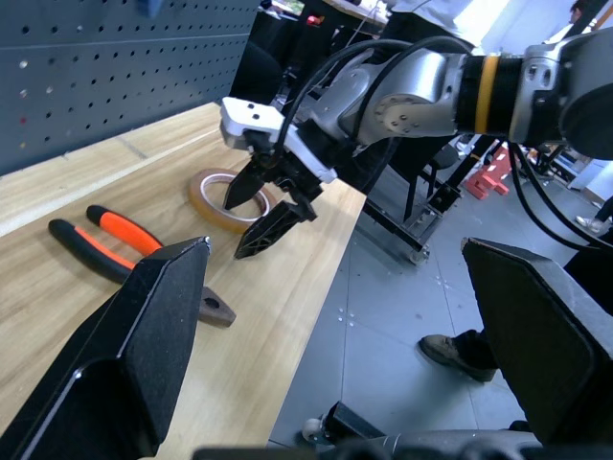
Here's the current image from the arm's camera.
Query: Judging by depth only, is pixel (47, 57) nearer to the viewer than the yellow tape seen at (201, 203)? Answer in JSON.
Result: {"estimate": true}
